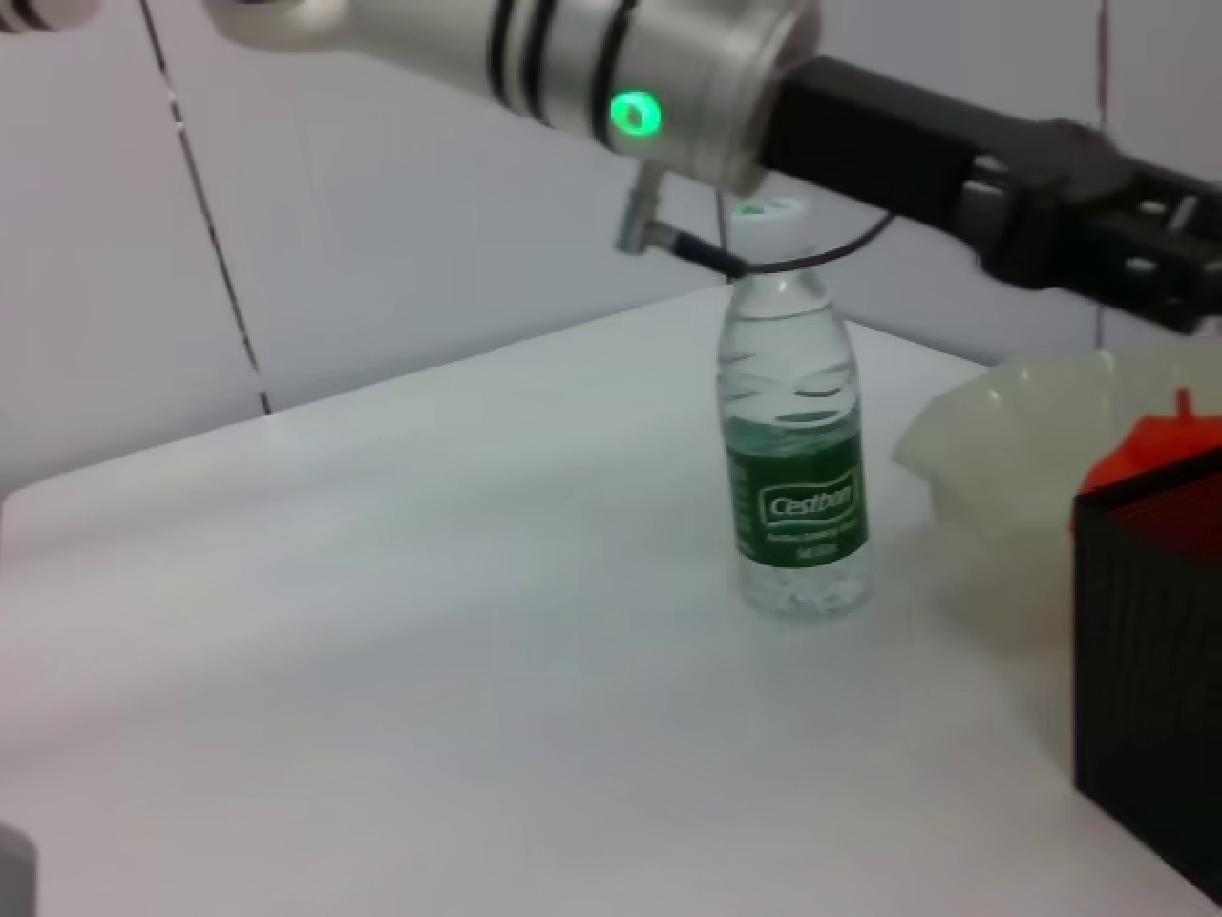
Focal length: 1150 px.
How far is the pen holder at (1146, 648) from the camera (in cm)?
36.3
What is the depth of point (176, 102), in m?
0.80
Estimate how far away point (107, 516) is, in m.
0.75
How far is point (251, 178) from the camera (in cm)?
83.6
